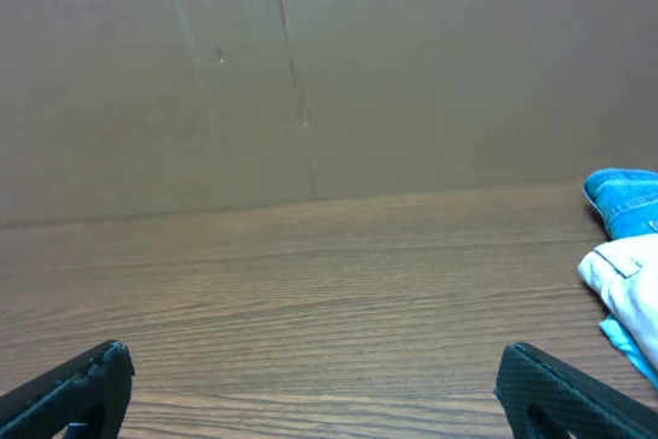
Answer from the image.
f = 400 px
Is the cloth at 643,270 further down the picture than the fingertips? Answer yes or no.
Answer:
no
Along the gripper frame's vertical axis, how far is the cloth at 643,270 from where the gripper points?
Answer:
8.9 cm down
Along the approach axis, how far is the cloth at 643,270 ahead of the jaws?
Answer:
18.6 cm
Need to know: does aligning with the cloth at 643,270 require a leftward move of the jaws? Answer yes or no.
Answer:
no
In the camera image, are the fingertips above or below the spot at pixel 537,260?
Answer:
below
